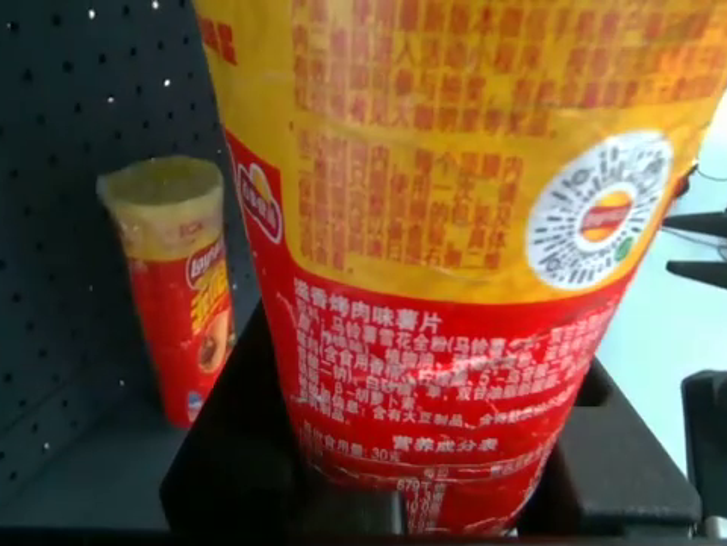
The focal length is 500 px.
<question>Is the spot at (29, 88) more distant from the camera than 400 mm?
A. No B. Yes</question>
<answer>A</answer>
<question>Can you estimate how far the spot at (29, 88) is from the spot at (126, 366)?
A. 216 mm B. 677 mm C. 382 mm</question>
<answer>A</answer>
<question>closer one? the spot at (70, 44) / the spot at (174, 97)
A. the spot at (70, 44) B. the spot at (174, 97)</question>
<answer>A</answer>
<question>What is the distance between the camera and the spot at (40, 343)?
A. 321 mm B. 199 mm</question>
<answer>A</answer>
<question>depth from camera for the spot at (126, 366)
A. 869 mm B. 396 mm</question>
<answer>B</answer>
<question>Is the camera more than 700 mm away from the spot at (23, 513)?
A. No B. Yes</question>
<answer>A</answer>
